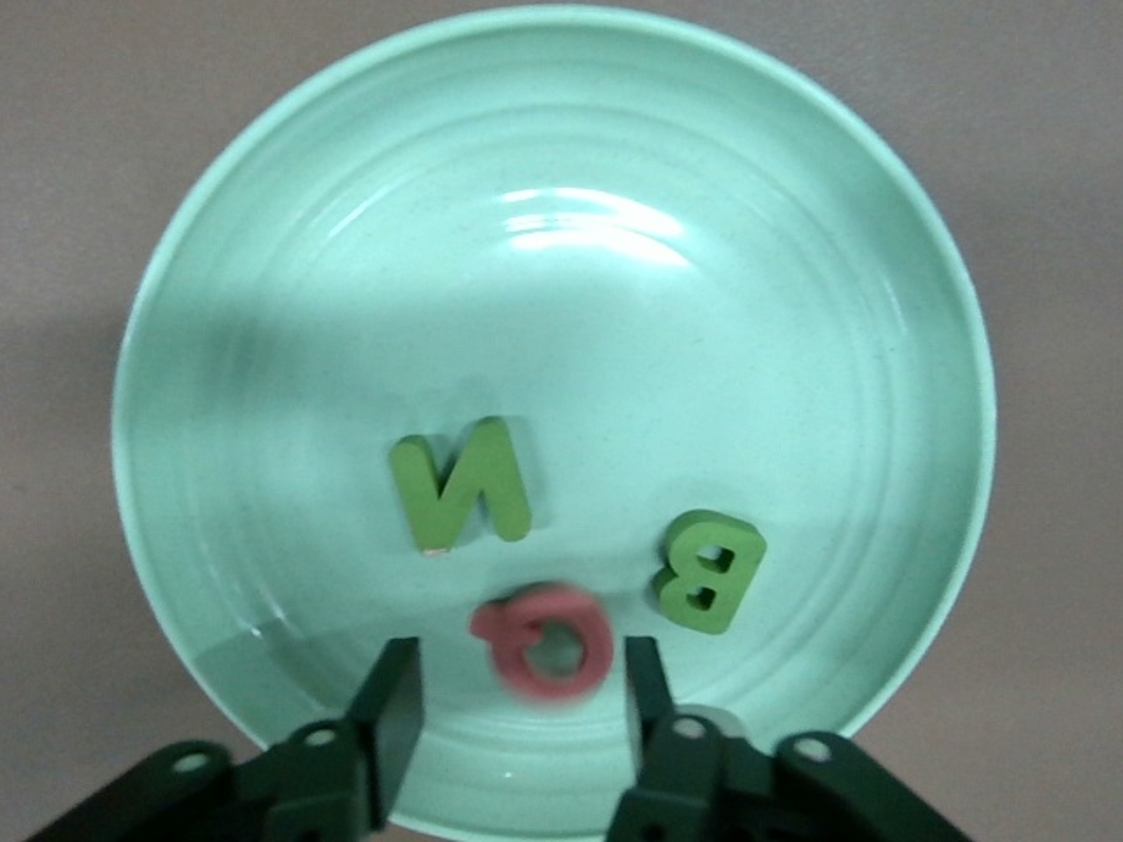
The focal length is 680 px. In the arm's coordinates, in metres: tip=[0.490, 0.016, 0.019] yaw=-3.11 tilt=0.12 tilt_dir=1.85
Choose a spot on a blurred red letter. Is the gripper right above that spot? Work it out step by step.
Blurred red letter: pixel (548, 641)
Going straight down, the gripper lands at: (521, 645)
Offset right in the image ≈ 0.007 m
Offset up in the image ≈ -0.002 m
Image right, in the arm's axes = (cos(yaw), sin(yaw)) = (cos(-3.11), sin(-3.11)) = (-1.000, -0.032)
Image up, in the arm's axes = (-sin(yaw), cos(yaw)) = (0.032, -1.000)
Move = offset right × image right + offset up × image up = 0.007 × (-1.000, -0.032) + (-0.002) × (0.032, -1.000) = (-0.007, 0.002) m
Goal = tip + move = (0.490, 0.016) + (-0.007, 0.002) = (0.483, 0.018) m
Distance to move = √((-0.007)² + 0.002²) = 0.007 m
Lined up (within 0.02 m)? 0.007 < 0.02, so yes
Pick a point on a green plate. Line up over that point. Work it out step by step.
Green plate: pixel (843, 264)
Going straight down, the gripper lands at: (521, 645)
Offset right in the image ≈ 0.077 m
Offset up in the image ≈ 0.095 m
Image right, in the arm's axes = (cos(yaw), sin(yaw)) = (cos(-3.11), sin(-3.11)) = (-1.000, -0.032)
Image up, in the arm's axes = (-sin(yaw), cos(yaw)) = (0.032, -1.000)
Move = offset right × image right + offset up × image up = 0.077 × (-1.000, -0.032) + 0.095 × (0.032, -1.000) = (-0.074, -0.097) m
Goal = tip + move = (0.490, 0.016) + (-0.074, -0.097) = (0.416, -0.081) m
Distance to move = √((-0.074)² + (-0.097)²) = 0.122 m
Lined up to begin with (within 0.02 m)? 0.122 ≥ 0.02, so no
